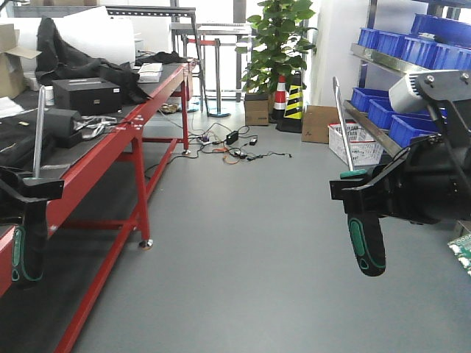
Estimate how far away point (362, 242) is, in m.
0.365
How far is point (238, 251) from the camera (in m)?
2.026
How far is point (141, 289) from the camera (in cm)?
183.9
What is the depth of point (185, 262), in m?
1.954
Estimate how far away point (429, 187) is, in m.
0.280
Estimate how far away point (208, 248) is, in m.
2.075
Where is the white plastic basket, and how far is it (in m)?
(365, 149), 3.114 m
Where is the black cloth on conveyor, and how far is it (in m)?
(58, 55), 2.194 m
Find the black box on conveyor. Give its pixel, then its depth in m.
(90, 95), 1.648 m
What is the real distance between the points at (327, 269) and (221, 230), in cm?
65.5
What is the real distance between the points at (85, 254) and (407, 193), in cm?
209.2
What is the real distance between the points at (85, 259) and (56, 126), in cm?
94.5
